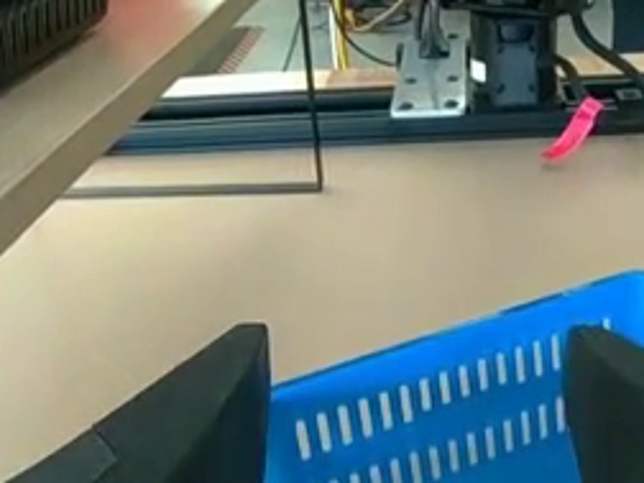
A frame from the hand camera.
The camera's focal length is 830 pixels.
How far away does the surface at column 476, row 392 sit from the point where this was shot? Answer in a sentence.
The surface at column 476, row 392 is at a depth of 10.7 in.
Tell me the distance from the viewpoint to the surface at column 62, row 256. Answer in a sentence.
Along the camera's viewing axis, the surface at column 62, row 256 is 18.3 in out.
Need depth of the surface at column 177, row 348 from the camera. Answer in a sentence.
The depth of the surface at column 177, row 348 is 14.8 in.
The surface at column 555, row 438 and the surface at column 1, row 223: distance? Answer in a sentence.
Taking depth into account, the surface at column 555, row 438 and the surface at column 1, row 223 are 7.9 in apart.
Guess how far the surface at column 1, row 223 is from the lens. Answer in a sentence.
Looking through the camera, the surface at column 1, row 223 is about 7.1 in away.
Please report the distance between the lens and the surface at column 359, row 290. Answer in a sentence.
In this image, the depth of the surface at column 359, row 290 is roughly 15.8 in.
